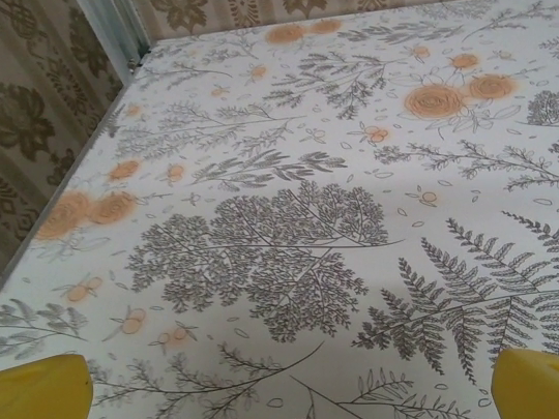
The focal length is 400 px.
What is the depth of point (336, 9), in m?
0.442
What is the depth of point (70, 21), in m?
0.418
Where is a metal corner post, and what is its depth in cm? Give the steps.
Position in the image: (109, 21)
Edges: (93, 30), (134, 7)
Span in pixels = √((134 − 93)² + (30 − 7)²) = 47 px
True span ≈ 5.4 cm
Depth = focal length × true span ÷ span in pixels = 400 × 5.4 ÷ 47 = 46.0 cm
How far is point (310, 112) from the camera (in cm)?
31.0
